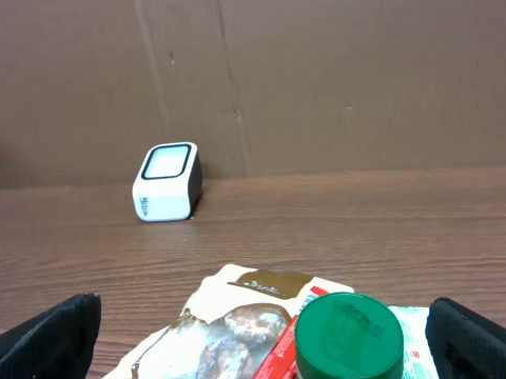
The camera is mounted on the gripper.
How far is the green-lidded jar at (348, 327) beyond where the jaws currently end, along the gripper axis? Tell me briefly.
3.3 inches or so.
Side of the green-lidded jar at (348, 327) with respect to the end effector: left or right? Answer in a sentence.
Pretty sure it's right.
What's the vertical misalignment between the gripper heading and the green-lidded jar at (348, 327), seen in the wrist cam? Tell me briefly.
3.7 inches down relative to the gripper axis.
